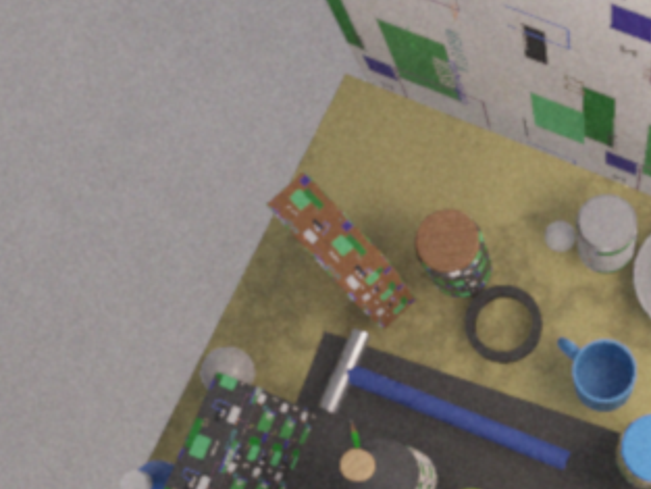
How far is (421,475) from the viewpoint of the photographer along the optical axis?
1094 millimetres

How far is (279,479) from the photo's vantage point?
125.0 centimetres

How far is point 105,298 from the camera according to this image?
7.801 ft

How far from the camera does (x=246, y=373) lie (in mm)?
1288

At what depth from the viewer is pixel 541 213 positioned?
1.30 metres

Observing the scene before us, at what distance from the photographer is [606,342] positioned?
3.705 ft

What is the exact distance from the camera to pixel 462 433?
1238mm
